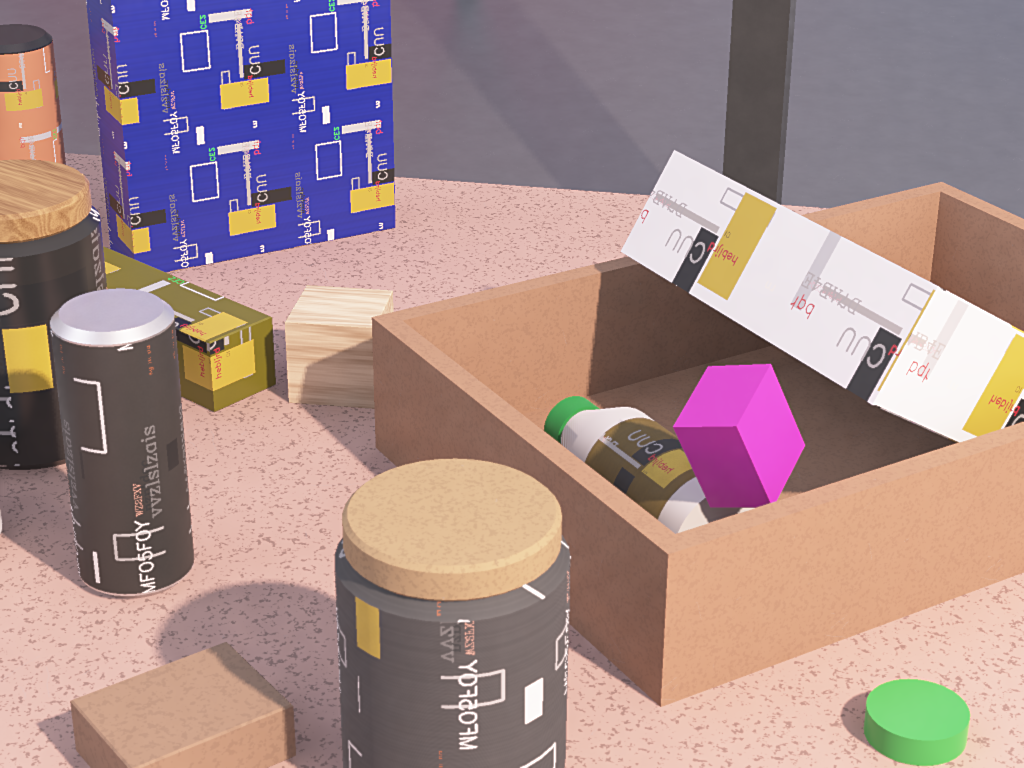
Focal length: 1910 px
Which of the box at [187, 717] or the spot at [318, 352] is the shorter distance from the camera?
The box at [187, 717] is closer to the camera.
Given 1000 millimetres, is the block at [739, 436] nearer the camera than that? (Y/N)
Y.
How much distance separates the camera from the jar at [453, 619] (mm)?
I'd estimate 677 millimetres.
